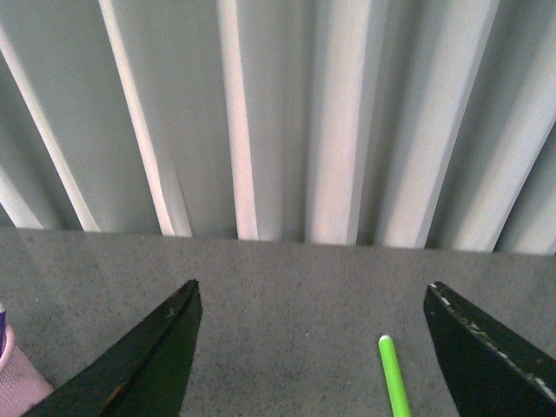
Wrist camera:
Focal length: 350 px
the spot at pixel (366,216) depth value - 53.6 centimetres.
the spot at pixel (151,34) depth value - 38.2 centimetres.
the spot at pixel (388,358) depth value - 35.8 centimetres.
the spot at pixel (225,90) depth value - 39.4 centimetres.
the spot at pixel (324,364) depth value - 36.7 centimetres.
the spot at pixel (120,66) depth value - 37.3 centimetres.
